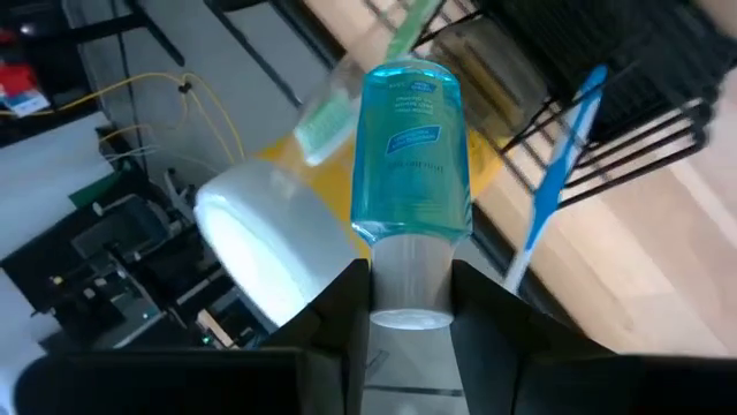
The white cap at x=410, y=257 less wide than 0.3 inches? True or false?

false

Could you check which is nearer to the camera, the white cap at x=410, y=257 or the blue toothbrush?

white cap

